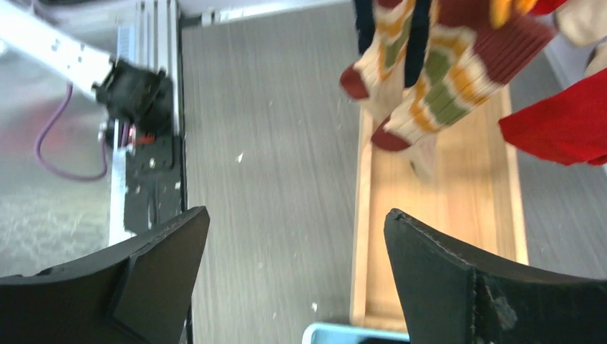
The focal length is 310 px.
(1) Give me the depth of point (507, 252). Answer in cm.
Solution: 44.9 cm.
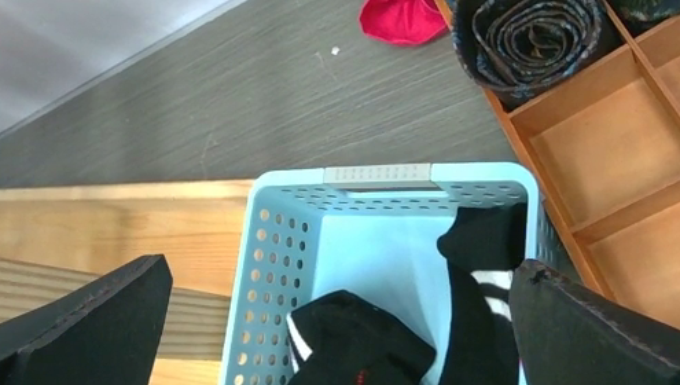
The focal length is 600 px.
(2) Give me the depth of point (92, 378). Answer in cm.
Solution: 10.6 cm.
